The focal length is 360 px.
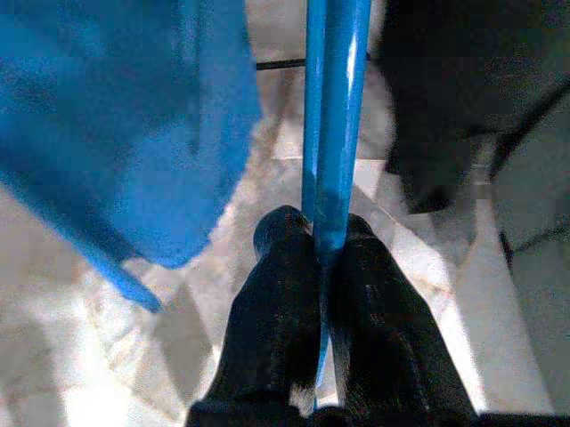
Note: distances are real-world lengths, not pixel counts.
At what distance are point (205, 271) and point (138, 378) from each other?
0.227 metres

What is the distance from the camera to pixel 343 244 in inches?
3.05

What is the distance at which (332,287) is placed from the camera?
76 mm

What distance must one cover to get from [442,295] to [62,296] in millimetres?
773

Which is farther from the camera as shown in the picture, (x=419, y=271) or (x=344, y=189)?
(x=419, y=271)

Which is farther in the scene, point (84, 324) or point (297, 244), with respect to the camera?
point (84, 324)

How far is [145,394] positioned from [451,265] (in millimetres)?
664

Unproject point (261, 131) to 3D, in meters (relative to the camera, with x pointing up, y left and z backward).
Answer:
(0.183, 0.055, -0.839)

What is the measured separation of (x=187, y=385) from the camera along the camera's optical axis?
2.203 feet

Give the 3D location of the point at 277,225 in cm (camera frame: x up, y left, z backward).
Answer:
(-0.4, 0.2, -9.2)

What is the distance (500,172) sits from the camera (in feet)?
2.632

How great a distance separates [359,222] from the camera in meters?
0.088

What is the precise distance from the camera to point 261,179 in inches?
31.55

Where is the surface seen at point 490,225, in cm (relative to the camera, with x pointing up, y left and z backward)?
(-3.4, -46.3, -81.7)

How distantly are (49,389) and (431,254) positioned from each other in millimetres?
795

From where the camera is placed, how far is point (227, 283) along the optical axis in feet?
2.390

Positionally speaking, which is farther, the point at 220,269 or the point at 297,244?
the point at 220,269

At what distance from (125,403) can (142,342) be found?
107 mm

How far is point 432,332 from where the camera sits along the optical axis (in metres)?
0.062

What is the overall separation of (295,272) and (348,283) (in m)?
0.011

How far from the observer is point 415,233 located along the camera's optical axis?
794mm
